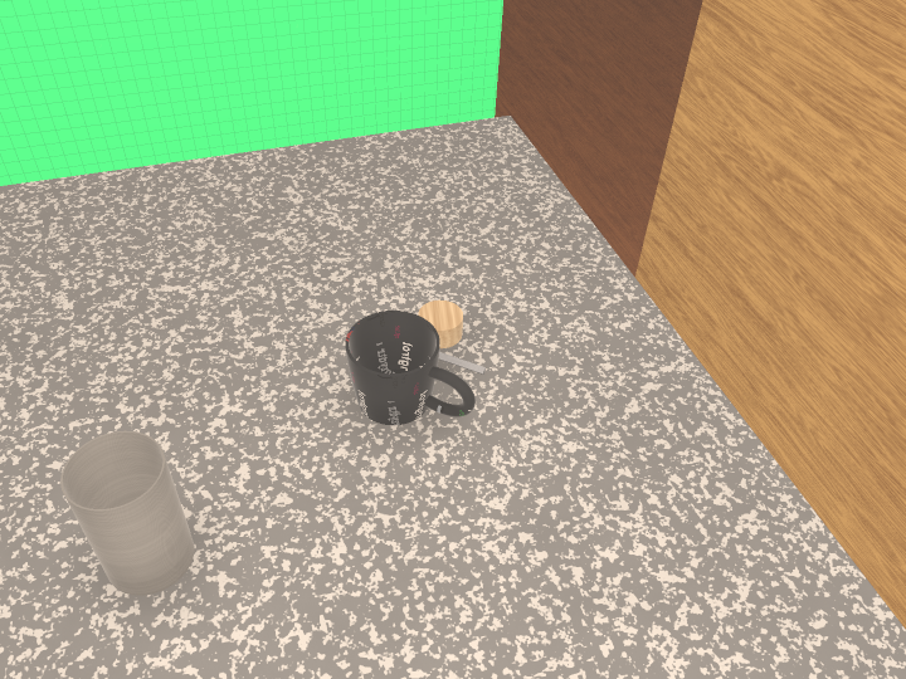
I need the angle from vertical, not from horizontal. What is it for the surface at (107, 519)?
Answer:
~0 deg
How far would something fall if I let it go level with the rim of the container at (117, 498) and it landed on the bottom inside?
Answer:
~92 millimeters
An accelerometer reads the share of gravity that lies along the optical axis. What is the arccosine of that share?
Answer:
~46 deg
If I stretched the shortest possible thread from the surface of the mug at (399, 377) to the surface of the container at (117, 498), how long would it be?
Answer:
~154 millimeters
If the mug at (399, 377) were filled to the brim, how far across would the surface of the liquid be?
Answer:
~68 millimeters
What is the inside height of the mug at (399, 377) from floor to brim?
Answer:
~60 millimeters
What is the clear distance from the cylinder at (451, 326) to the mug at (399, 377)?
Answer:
~33 millimeters
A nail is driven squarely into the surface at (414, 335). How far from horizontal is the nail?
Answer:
~4 deg
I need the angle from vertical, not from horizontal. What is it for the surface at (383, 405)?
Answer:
~7 deg
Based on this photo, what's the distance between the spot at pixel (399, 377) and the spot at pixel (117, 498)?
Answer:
~210 millimeters
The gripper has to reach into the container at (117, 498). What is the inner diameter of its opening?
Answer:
~57 millimeters
